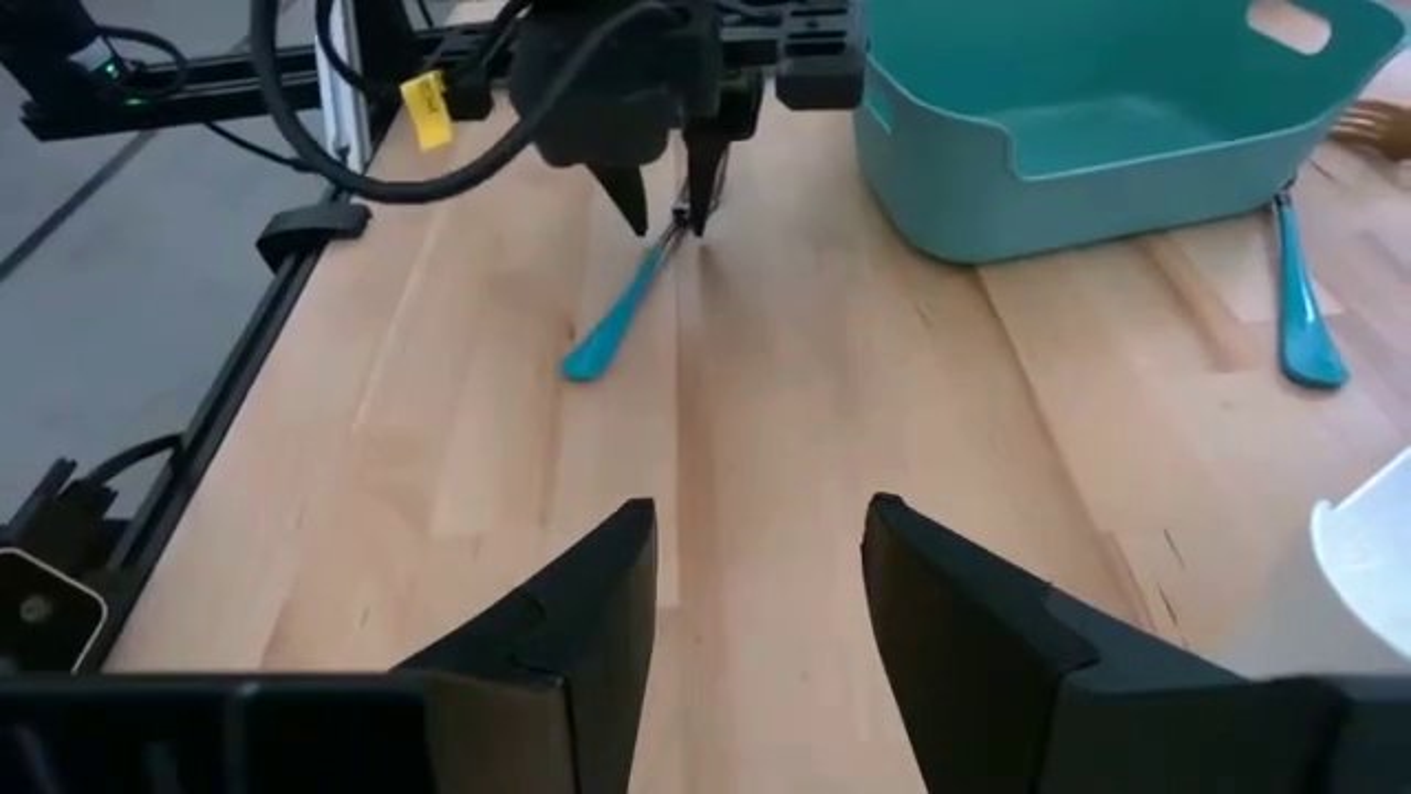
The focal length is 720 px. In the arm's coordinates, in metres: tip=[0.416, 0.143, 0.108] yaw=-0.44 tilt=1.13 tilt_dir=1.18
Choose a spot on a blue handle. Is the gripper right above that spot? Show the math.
Blue handle: at (614, 327)
Spot straight below the gripper: (788, 770)
Error right in the picture: about -0.063 m
Error up in the picture: about 0.183 m
Picture right, in the arm's axes = (cos(yaw), sin(yaw)) = (cos(-0.44), sin(-0.44)) = (0.905, -0.426)
Picture up, in the arm's axes = (-sin(yaw), cos(yaw)) = (0.426, 0.905)
Move = error right * picture right + error up * picture up = -0.063 * (0.905, -0.426) + 0.183 * (0.426, 0.905) = (0.021, 0.192) m
Target = tip + move = (0.416, 0.143) + (0.021, 0.192) = (0.437, 0.335) m
Length of the move = sqrt(0.021^2 + 0.192^2) = 0.193 m
Lined up (within 0.02 m)? 0.193 >= 0.02, so no
